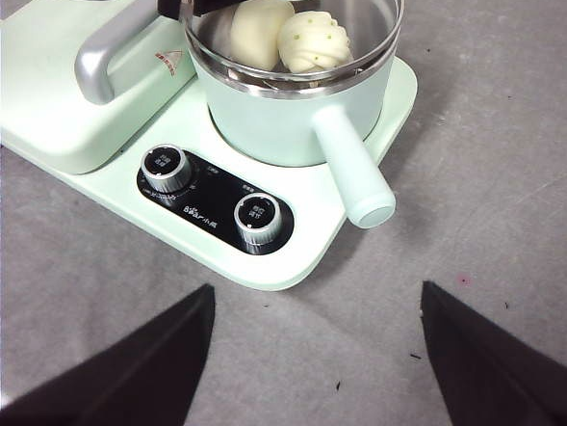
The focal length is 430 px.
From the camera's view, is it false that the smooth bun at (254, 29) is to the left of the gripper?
No.
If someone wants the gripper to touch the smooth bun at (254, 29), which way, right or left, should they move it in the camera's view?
Left.
